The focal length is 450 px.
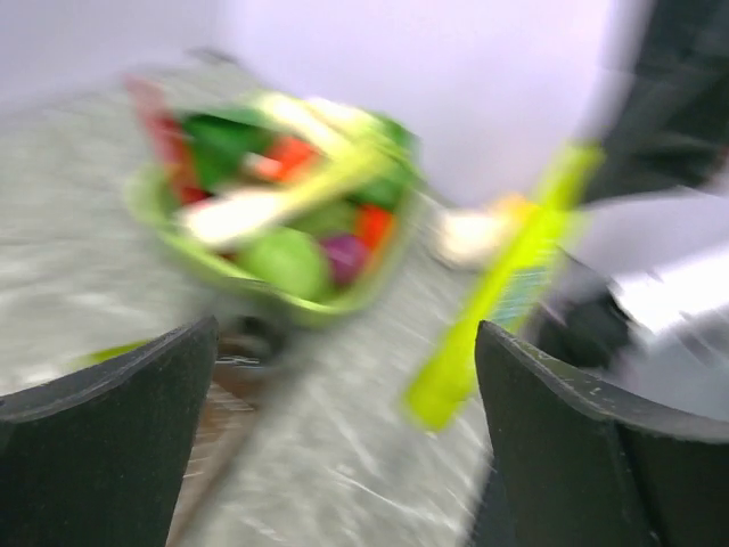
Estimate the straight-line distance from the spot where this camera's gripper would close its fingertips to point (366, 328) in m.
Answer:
0.408

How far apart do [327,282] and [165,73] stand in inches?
19.71

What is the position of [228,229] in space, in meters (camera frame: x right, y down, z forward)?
(-0.138, -0.048, 0.457)

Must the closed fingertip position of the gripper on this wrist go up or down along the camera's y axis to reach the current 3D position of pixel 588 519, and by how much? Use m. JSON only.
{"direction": "down", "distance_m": 0.023}

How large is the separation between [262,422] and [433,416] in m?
0.274

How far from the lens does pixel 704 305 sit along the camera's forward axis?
470 millimetres

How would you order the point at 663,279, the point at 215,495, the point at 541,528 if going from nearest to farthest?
the point at 541,528 < the point at 215,495 < the point at 663,279

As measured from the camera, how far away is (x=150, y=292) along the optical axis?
1.588 feet

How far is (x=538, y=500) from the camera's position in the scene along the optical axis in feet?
0.310

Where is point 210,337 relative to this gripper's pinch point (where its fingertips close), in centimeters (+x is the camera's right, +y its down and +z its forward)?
(-4.3, 0.2, -0.6)

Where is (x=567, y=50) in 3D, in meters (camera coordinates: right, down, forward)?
(0.290, -0.319, 0.624)

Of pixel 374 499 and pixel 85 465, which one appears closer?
pixel 85 465

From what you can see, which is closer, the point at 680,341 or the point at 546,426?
the point at 546,426

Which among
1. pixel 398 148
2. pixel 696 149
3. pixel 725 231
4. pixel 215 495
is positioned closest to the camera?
pixel 696 149

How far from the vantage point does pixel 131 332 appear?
45.0 centimetres

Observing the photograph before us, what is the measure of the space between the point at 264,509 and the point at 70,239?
1.171ft

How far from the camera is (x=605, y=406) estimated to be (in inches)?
3.07

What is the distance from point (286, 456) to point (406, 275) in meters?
0.305

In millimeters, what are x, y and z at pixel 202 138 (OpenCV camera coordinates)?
(-174, -149, 481)

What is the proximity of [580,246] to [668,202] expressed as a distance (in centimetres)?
15.1

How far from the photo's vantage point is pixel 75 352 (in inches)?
16.48

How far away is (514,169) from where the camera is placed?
75.7cm

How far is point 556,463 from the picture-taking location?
8.5cm

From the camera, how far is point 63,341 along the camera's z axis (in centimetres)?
42.1

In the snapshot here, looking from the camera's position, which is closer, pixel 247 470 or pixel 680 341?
pixel 247 470

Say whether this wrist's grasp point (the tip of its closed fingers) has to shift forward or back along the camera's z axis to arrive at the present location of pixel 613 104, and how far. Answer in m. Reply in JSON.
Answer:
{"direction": "forward", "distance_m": 0.062}

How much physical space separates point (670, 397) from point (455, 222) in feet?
1.392
